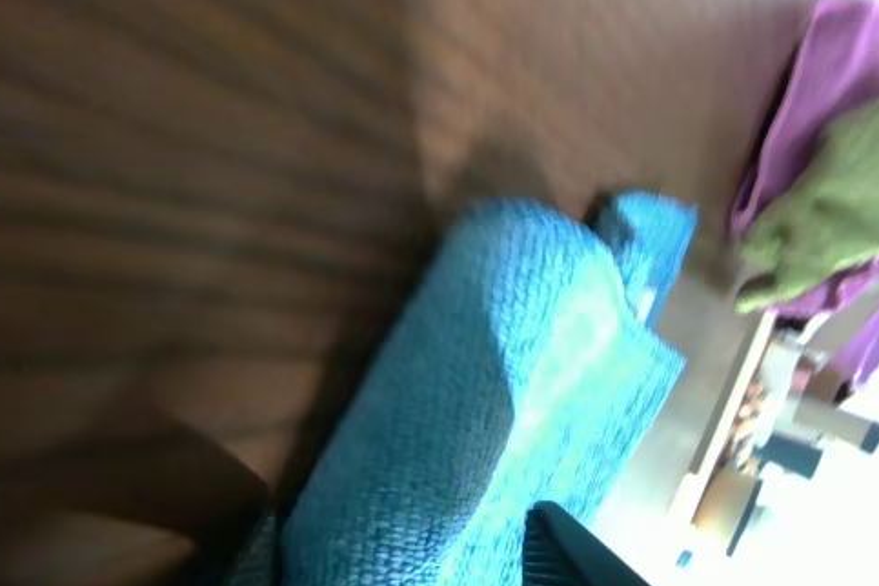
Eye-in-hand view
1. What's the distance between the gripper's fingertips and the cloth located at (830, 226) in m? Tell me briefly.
Roughly 0.345m.
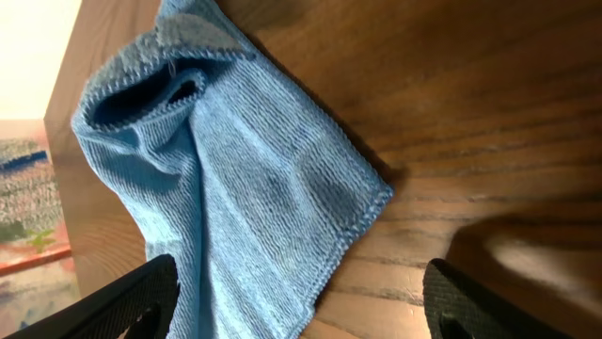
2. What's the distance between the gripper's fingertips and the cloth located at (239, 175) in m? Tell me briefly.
Roughly 0.084m.
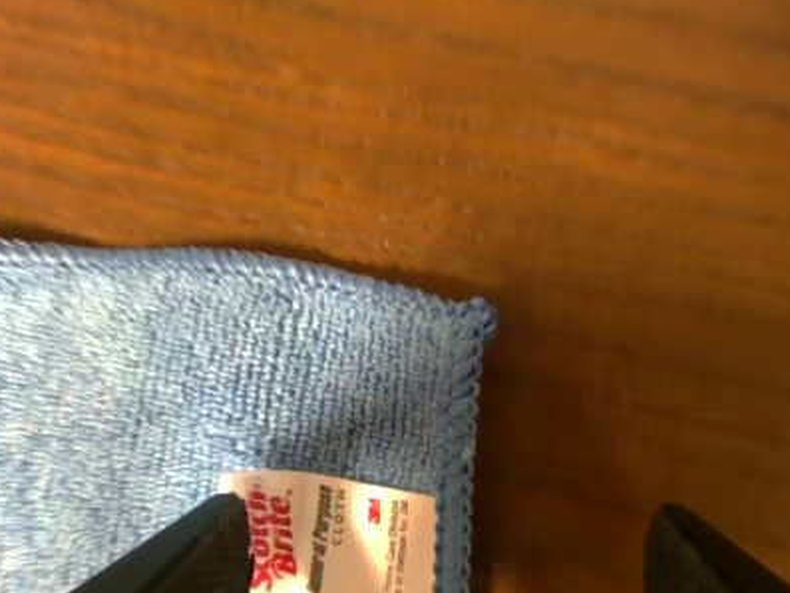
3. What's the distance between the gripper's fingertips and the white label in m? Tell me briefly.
Roughly 0.021m.
